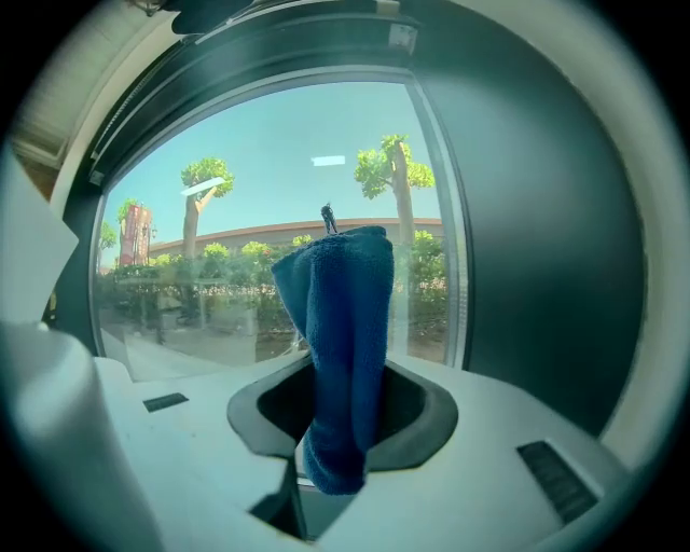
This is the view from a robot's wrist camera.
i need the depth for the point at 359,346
Approximately 7.4 cm.
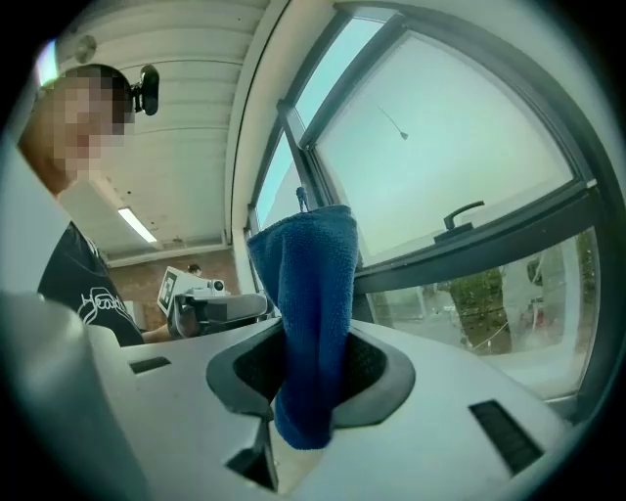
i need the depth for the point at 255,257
Approximately 9.8 cm.
